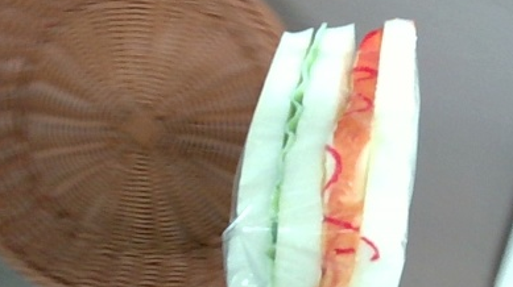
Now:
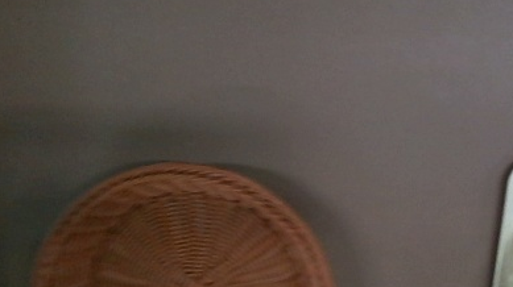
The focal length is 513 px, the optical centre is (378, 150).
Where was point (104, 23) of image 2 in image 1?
out of view
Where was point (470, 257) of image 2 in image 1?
[501, 153]
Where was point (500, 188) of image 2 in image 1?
out of view
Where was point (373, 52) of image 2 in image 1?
out of view
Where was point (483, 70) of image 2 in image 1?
out of view
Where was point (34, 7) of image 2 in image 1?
out of view
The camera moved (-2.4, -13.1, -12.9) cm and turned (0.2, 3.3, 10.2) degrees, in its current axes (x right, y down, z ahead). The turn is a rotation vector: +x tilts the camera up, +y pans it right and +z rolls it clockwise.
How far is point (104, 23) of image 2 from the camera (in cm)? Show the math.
In image 1: out of view, so can't triangulate
Depth ≈ 50.5 cm
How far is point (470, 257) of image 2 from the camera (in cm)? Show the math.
In image 1: (501, 153)
Lens distortion: small
Without the rotation = (501, 153) rotated by (-0.2, -3.3, -10.2) degrees = (469, 136)
Shift in y = 136 − 257 = -121 px
Pixels from centre = 136 − 150 = -14 px
Depth = (focal length × move down − pixels from centre × move ahead) ÷ shift = (513 × (-13.1) − (-14) × (-12.9)) ÷ (-121) = (-6720.3 − 180.6) ÷ (-121) = -6900.9 ÷ (-121) = 57.0 cm
